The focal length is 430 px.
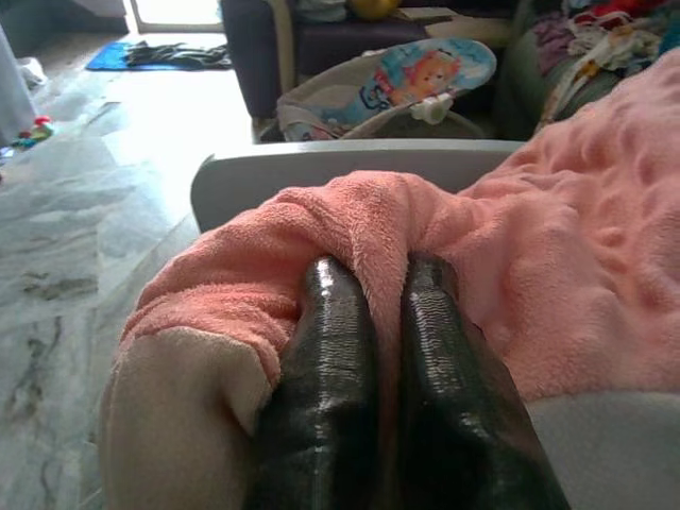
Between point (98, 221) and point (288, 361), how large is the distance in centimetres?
135.7

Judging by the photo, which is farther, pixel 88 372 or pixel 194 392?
pixel 88 372

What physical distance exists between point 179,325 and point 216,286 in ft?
0.088

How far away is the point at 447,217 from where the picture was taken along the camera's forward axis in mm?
109

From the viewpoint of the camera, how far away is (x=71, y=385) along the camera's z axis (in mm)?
884

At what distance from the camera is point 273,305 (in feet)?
0.295

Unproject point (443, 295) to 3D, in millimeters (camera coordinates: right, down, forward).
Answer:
(17, 7, 75)

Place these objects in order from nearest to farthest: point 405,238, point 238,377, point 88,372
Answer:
point 238,377 < point 405,238 < point 88,372

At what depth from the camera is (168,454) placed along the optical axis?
0.066 metres

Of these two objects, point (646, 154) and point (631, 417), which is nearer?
point (631, 417)

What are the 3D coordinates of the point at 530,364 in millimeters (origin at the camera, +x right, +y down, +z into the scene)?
(39, 23, 91)

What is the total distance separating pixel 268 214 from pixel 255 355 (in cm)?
4.9

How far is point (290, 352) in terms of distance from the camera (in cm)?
6.6

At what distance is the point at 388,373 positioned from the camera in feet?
0.233

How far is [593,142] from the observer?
0.570ft

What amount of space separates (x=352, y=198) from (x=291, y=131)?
120.1 centimetres

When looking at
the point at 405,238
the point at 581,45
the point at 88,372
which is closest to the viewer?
the point at 405,238

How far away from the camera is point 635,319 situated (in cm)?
10.0

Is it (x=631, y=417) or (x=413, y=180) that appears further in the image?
(x=413, y=180)

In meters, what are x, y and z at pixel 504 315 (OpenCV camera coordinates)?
(0.038, 0.014, 0.103)

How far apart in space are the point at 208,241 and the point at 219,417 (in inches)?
2.04

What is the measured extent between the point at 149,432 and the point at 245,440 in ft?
0.050

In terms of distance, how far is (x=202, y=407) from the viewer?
0.213ft
